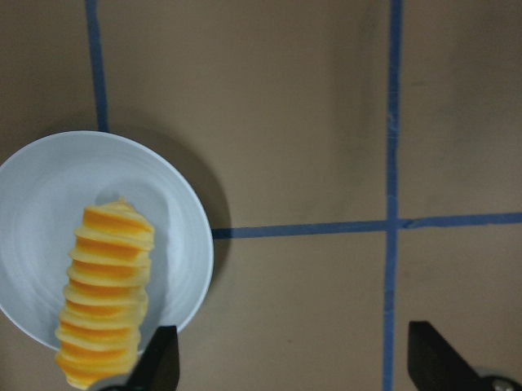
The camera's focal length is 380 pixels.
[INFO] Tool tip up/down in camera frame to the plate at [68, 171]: up
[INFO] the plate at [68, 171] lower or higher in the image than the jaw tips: higher
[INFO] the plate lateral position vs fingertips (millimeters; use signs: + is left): +197
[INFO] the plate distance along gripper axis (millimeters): 207
